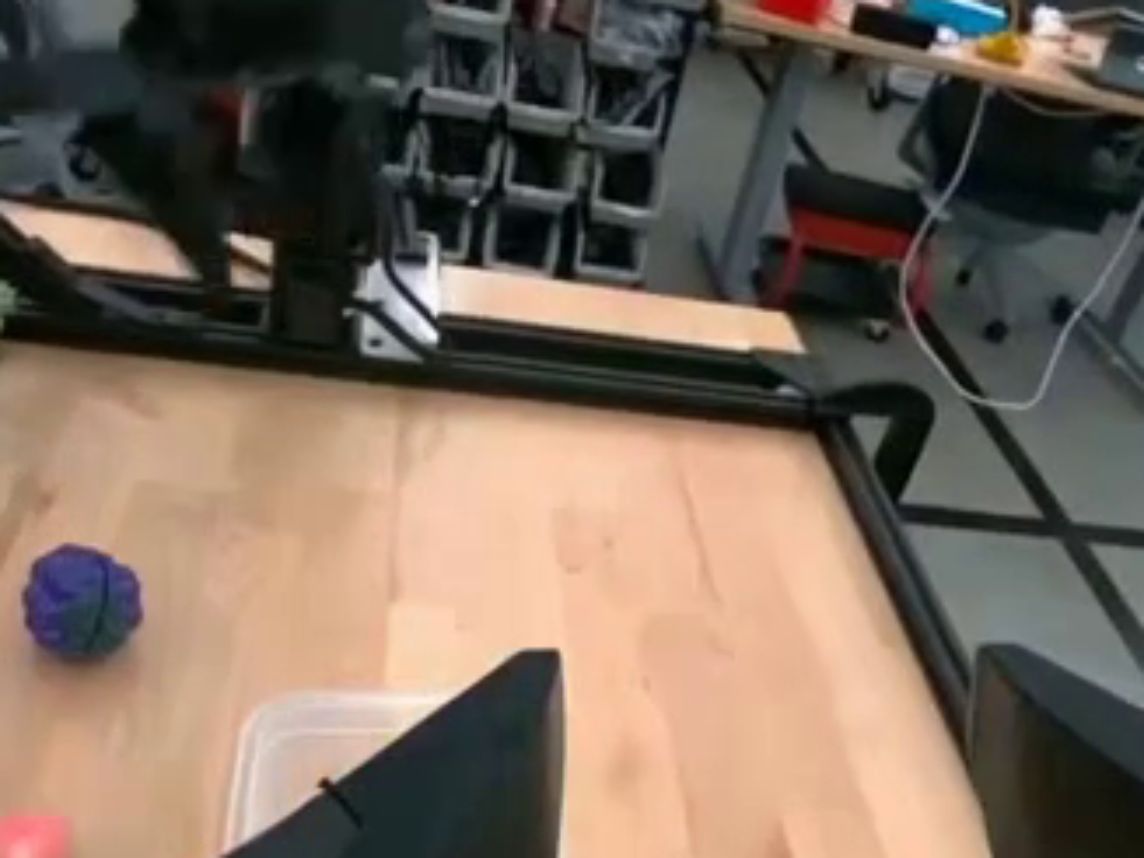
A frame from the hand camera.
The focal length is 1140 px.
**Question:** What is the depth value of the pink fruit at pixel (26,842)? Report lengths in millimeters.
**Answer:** about 418 millimeters

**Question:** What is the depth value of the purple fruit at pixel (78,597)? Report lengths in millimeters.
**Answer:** about 497 millimeters

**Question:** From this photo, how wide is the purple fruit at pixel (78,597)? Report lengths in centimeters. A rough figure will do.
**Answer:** about 5 centimeters

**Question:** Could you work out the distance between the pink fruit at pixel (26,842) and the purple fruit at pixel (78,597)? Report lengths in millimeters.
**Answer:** about 118 millimeters

